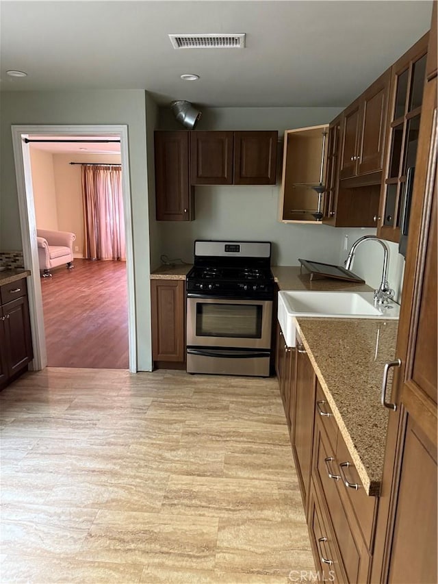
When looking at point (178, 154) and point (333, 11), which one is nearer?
point (333, 11)

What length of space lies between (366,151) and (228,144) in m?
1.53

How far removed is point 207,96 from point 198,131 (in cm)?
30

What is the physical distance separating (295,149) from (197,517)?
2997 mm

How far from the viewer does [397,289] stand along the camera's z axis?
2.45 meters

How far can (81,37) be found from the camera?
2.05 metres

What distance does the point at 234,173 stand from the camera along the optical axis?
11.2 ft

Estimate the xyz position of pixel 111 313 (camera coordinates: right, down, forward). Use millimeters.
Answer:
(-1492, 303, 5289)

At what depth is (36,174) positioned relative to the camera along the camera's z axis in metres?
8.52

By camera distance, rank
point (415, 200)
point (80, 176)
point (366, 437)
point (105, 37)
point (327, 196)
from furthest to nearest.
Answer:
1. point (80, 176)
2. point (327, 196)
3. point (105, 37)
4. point (366, 437)
5. point (415, 200)

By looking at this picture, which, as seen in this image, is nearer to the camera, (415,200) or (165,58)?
(415,200)

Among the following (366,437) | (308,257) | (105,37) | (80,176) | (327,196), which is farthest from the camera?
(80,176)

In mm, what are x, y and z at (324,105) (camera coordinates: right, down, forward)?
(948, -1686, 3447)

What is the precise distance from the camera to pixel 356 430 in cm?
107

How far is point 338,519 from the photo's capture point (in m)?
1.25

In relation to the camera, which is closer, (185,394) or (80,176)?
(185,394)

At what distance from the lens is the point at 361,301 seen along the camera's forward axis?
2.60 meters

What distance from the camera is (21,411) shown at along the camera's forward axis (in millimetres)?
2893

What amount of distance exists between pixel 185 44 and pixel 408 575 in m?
2.42

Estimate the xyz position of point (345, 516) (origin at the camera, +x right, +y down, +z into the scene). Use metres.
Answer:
(0.39, 0.68, 1.16)

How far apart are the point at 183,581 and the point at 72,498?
2.58 ft

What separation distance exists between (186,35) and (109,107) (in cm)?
130

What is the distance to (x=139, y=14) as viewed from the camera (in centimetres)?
178
